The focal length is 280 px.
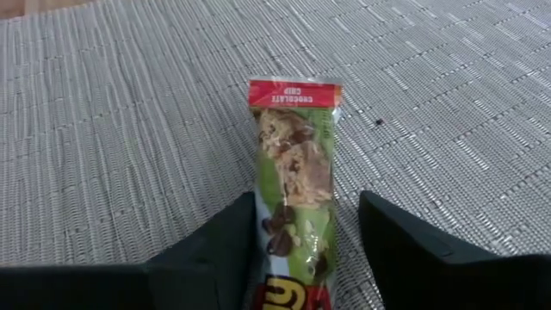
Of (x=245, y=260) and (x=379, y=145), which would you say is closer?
(x=245, y=260)

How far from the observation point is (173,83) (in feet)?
0.536

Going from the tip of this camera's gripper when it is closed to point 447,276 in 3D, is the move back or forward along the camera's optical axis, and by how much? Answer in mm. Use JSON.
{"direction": "back", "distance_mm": 53}

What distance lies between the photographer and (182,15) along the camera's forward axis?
0.197 metres

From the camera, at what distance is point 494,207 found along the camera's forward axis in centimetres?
11.7

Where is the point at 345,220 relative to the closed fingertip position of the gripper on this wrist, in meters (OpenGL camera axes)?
(0.018, -0.008, -0.009)

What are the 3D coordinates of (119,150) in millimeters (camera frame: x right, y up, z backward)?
(-81, 3, -140)

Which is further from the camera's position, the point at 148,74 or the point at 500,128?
the point at 148,74

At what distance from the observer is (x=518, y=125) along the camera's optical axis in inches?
5.45

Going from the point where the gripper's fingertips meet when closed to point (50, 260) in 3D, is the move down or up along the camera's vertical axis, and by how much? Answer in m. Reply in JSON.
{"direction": "down", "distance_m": 0.024}

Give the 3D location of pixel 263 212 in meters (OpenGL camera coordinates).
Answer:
(-0.005, -0.019, -0.097)

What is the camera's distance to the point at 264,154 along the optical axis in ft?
0.344

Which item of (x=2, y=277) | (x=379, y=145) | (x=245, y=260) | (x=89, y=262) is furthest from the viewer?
(x=379, y=145)

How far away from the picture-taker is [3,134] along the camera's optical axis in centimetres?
14.7

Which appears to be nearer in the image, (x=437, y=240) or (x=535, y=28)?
(x=437, y=240)

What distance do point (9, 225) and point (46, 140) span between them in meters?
0.045

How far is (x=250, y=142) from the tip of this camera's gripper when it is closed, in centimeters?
4.8

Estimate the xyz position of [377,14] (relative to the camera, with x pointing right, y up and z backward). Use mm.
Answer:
(68, 97, -191)

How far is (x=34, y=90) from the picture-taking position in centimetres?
16.4

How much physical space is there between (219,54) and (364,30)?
0.313ft

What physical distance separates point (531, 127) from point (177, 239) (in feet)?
0.578

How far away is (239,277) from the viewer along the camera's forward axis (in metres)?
0.081

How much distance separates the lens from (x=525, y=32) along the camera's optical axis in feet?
0.576

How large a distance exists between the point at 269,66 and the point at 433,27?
0.364 feet

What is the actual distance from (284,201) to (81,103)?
0.137 meters

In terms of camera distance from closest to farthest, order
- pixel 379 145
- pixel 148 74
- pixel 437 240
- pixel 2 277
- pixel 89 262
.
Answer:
pixel 2 277
pixel 437 240
pixel 89 262
pixel 379 145
pixel 148 74

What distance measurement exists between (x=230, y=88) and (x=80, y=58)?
0.104 metres
